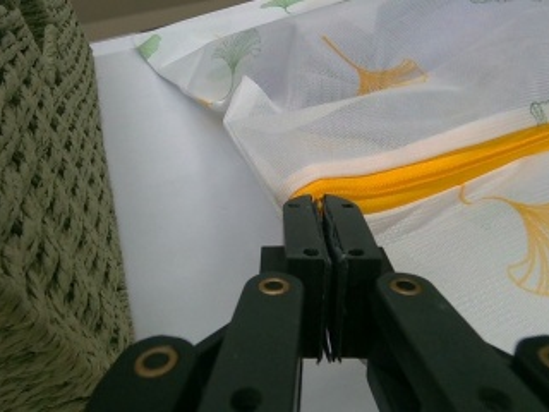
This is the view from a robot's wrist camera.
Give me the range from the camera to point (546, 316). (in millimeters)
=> Point (546, 316) is at a depth of 133 mm.
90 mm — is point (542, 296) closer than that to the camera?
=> No.
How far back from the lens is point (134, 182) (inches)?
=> From the viewpoint of this photo, point (134, 182) is 9.1 in away.
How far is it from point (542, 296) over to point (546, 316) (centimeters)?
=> The straight-line distance between point (542, 296) and point (546, 316) is 1.1 cm.
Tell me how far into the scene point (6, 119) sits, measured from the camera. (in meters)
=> The range from the camera to point (6, 119) is 0.109 m.
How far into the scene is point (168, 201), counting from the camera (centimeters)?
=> The distance between the lens and point (168, 201) is 21.6 cm.
